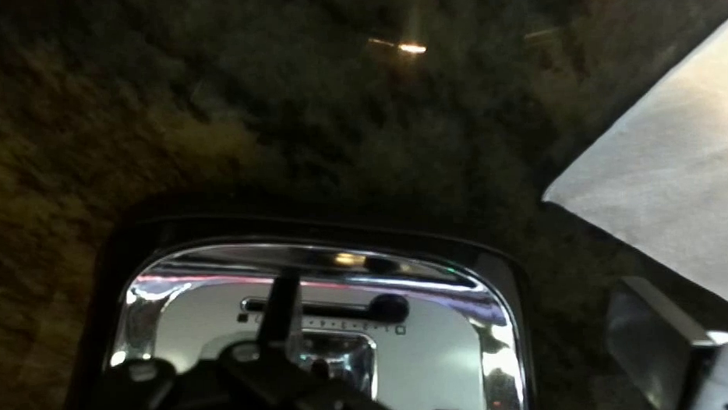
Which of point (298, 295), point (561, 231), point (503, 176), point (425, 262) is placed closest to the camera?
point (298, 295)

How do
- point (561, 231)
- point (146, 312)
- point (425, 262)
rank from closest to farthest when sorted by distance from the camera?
point (146, 312), point (425, 262), point (561, 231)

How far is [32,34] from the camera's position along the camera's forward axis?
0.18 meters

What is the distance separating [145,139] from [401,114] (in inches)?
3.69

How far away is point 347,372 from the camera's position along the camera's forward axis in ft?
0.59

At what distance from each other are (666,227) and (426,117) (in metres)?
0.11

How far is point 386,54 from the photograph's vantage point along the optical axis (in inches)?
7.45

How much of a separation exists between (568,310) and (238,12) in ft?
0.68

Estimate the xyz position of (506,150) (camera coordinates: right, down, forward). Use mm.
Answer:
(53, -20, 216)

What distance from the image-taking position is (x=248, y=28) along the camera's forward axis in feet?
0.60

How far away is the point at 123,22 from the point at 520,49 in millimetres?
126

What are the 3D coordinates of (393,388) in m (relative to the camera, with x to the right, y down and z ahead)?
(0.009, 0.058, 0.178)

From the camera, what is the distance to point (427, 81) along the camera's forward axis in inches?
7.71

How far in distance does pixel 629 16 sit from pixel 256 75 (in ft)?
0.39

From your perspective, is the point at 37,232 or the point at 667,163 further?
the point at 37,232

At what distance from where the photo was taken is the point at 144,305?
18.2cm

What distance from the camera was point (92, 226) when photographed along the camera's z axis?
0.24 meters

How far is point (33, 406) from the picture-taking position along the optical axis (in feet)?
1.12

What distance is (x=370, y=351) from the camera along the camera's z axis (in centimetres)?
18.5

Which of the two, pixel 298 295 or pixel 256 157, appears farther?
pixel 256 157

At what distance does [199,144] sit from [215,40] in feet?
0.14

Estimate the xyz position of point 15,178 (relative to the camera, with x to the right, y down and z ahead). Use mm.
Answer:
(-137, -10, 221)

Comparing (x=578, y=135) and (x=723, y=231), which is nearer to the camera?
(x=578, y=135)
